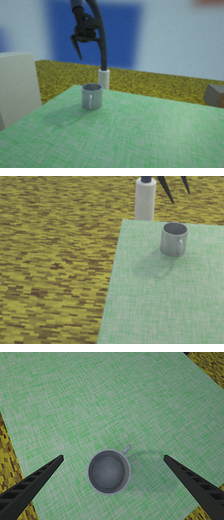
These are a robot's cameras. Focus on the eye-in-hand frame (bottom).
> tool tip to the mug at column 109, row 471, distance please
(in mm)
About 189mm
